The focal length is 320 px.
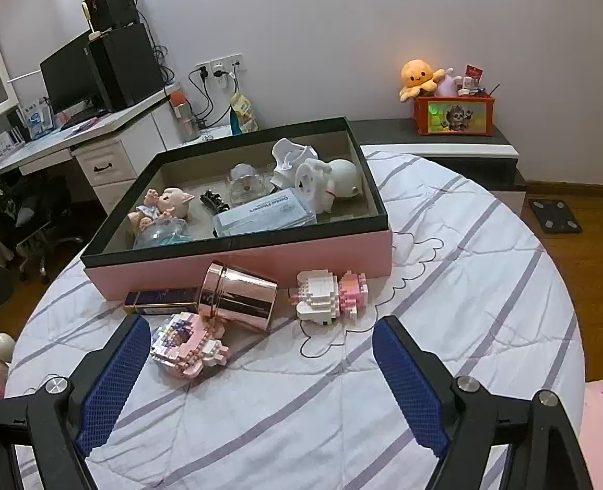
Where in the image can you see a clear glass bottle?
(248, 182)

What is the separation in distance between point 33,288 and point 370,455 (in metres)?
2.139

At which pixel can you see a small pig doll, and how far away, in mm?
[164, 203], 348 mm

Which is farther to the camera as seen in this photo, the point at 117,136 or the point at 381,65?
the point at 381,65

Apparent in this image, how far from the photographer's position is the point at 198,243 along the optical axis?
243mm

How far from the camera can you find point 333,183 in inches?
12.26

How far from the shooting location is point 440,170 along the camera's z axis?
0.365 meters

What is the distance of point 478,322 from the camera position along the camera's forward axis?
8.14 inches

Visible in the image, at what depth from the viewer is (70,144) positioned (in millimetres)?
1074

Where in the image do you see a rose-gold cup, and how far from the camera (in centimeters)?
(240,297), 22.0 centimeters

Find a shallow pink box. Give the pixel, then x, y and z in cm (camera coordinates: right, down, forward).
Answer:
[266, 255], at (-2.7, 0.8, 24.6)

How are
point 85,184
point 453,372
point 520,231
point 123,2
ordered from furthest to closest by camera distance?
point 85,184, point 123,2, point 520,231, point 453,372

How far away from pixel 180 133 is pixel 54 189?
958mm

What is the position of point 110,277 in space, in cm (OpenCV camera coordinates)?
(-17.9, 3.3, 26.7)

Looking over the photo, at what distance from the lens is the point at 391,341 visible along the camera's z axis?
0.332 feet

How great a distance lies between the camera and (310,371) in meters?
0.208

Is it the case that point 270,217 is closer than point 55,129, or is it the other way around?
point 270,217

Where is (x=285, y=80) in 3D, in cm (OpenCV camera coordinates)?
(-5.6, -74.0, 132.2)

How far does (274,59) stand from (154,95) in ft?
1.859

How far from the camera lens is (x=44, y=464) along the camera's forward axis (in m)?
0.038

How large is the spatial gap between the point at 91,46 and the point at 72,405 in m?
1.494
